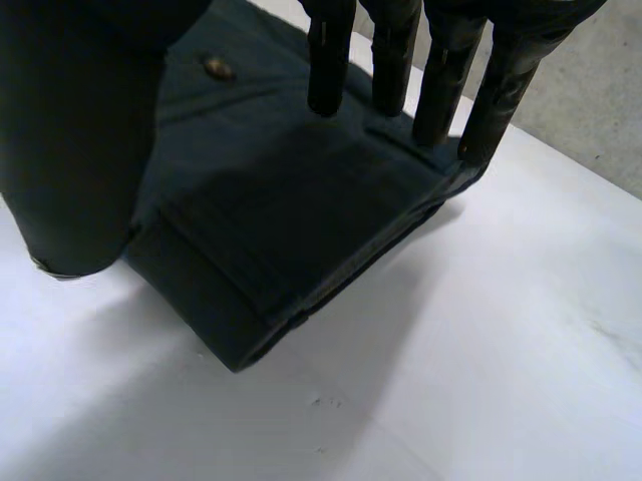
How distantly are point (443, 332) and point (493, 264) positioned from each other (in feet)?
0.276

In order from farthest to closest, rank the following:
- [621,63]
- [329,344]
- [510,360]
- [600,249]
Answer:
[621,63] > [600,249] > [510,360] > [329,344]

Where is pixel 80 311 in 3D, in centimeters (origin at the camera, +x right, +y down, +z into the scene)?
(-8.0, 2.5, 13.2)

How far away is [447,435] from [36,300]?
0.503ft

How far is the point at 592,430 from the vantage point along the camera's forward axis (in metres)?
0.176

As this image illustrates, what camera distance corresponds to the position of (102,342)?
0.418 feet

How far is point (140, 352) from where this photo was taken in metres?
0.130

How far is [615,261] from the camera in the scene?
1.067 feet

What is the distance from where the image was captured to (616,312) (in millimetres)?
262

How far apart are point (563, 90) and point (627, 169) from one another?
13.4cm

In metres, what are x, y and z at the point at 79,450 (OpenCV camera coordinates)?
(-0.064, 0.057, 0.105)

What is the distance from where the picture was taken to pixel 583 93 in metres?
0.509

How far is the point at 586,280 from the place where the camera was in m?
0.280

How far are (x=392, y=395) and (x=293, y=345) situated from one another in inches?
1.69

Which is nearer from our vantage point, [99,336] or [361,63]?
[99,336]

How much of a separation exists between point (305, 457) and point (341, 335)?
0.052 m

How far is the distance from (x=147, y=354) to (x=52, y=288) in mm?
41

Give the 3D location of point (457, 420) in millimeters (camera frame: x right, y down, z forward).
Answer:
(55, 72, 155)

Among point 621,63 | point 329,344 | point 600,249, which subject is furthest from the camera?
point 621,63

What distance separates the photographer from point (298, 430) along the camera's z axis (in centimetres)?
12.9

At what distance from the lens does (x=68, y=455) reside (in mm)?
103

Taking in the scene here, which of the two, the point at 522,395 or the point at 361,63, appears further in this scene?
the point at 361,63

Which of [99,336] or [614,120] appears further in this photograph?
[614,120]
